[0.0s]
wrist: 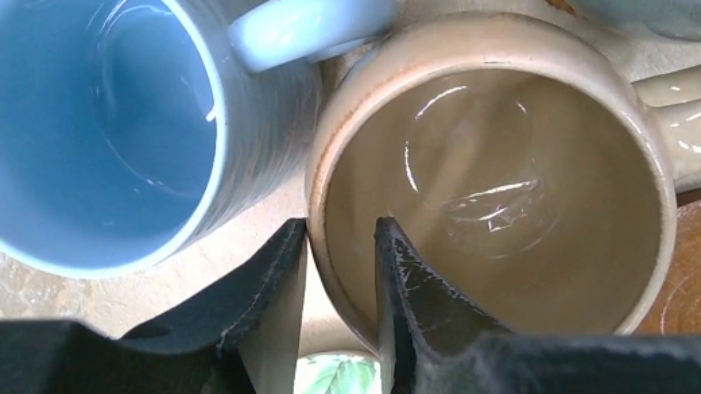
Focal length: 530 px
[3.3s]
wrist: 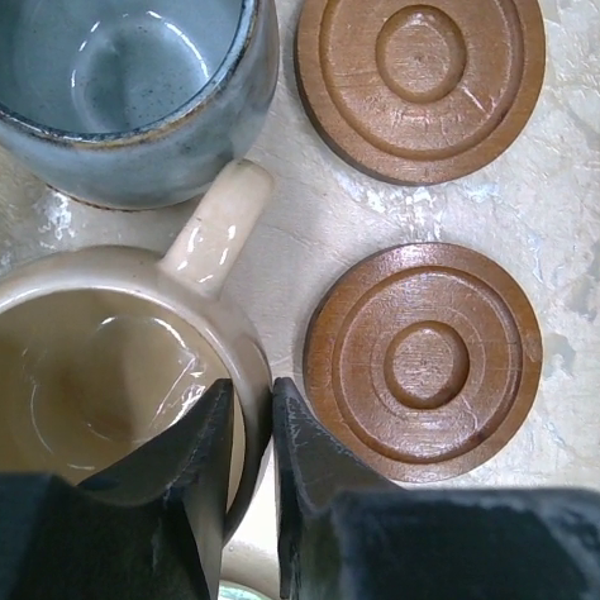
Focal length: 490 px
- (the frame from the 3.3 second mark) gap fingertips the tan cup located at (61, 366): 2.7 inches
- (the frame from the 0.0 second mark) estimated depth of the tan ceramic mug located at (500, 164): 7.8 inches
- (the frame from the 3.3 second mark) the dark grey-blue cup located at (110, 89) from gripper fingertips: 5.1 inches
